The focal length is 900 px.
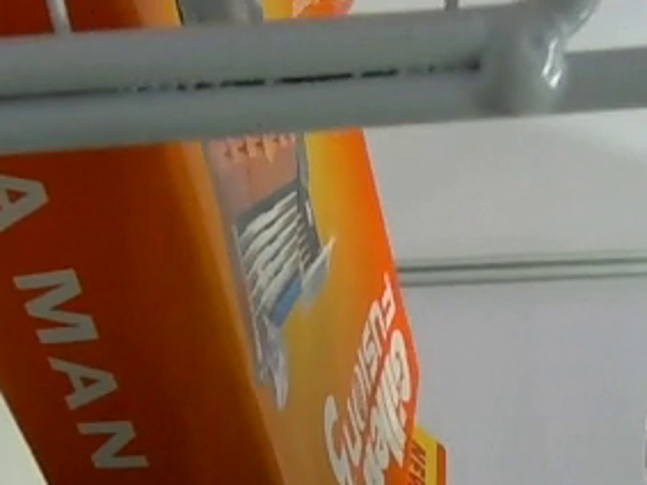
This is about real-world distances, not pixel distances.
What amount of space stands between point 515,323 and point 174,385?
3.540 feet

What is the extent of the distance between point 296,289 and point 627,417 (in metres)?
1.039

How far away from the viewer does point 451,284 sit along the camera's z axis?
1158mm

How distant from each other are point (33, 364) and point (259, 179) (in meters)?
0.030

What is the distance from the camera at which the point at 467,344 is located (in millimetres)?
1124

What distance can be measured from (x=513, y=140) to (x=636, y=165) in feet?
0.473

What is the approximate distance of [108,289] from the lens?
0.076m

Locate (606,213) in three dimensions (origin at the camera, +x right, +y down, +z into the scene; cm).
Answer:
(32.7, -3.4, 101.1)

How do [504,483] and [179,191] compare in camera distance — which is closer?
[179,191]

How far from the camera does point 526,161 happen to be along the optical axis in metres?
0.917

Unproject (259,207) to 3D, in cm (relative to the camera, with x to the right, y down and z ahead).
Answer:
(-0.6, -0.4, 9.4)

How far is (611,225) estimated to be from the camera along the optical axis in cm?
104.0

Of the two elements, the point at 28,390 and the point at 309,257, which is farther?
the point at 309,257

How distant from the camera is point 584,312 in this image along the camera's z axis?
3.649ft

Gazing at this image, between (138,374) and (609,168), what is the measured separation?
0.903 m

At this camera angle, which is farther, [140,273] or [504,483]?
[504,483]

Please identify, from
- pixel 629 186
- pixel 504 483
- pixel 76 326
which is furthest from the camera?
pixel 504 483

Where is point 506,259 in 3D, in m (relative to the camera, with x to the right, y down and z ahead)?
(0.234, 0.022, 1.130)

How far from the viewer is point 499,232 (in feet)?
3.489

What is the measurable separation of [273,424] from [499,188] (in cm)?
91.0

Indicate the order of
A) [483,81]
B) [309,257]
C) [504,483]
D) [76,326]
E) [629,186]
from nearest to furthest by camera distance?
[483,81] → [76,326] → [309,257] → [629,186] → [504,483]

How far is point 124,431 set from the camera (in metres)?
0.082

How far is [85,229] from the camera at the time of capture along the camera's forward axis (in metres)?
0.074
